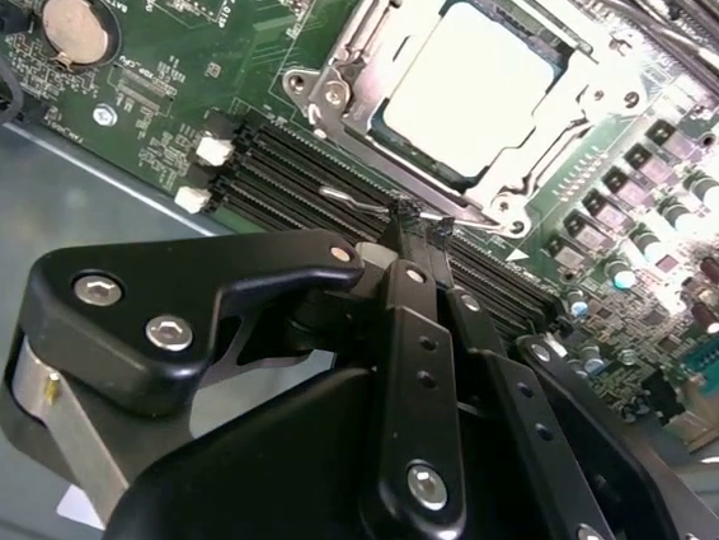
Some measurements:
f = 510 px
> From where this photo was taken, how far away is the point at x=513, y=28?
14.9 cm
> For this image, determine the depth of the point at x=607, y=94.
15.6 cm
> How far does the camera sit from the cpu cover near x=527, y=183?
17.4 cm
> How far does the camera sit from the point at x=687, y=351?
21.1 cm
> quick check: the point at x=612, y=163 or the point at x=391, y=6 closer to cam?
the point at x=391, y=6
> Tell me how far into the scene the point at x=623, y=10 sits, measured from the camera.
14.7 cm
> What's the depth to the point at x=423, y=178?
17.7 cm
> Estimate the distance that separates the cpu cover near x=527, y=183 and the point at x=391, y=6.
7.3 cm
